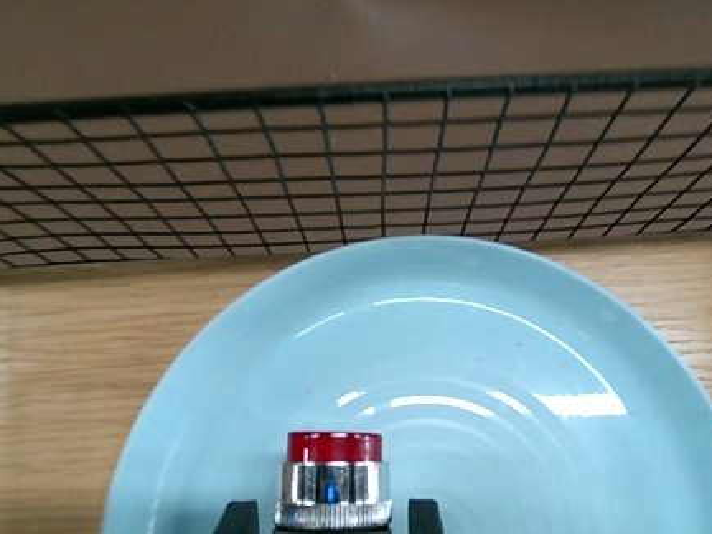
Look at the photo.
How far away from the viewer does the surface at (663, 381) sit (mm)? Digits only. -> 188
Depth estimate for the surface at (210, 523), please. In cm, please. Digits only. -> 18.7
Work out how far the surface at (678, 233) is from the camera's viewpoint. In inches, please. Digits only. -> 8.6
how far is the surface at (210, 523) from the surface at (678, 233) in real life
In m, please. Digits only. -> 0.181
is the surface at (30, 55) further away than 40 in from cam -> nope
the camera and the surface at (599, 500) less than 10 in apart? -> yep
